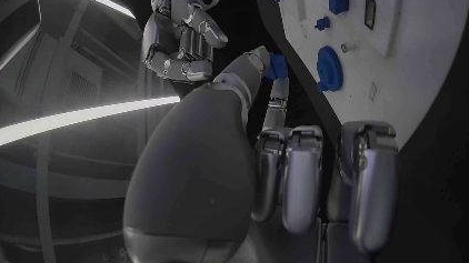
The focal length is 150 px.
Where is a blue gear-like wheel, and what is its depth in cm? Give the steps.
Location: (328, 64)
Edge pixels: (330, 48), (330, 90)
Size in pixels = 90 - 48 = 42 px
Real size ≈ 5.7 cm
Distance from the camera = focal length × real size / size in pixels = 150 × 5.7 / 42 = 20.4 cm
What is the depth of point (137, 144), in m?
2.339
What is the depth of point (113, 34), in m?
2.143
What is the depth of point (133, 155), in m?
2.327
